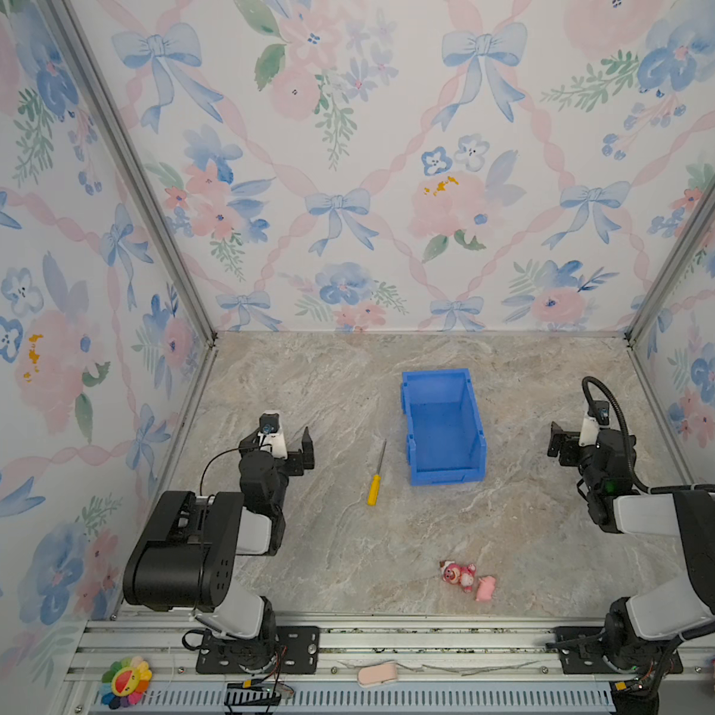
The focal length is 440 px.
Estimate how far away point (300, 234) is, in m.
1.029
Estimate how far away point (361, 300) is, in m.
1.179
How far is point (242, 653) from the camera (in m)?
0.692
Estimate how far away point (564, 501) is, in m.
0.923
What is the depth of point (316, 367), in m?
1.152
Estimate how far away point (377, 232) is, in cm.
102.9
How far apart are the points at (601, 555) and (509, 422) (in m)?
0.333
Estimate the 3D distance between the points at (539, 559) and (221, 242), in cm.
97.5
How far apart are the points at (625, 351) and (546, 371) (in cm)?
23.7
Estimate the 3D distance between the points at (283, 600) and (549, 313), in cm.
94.3
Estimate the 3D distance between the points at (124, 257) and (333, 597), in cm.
78.2
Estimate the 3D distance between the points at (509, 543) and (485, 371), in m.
0.438
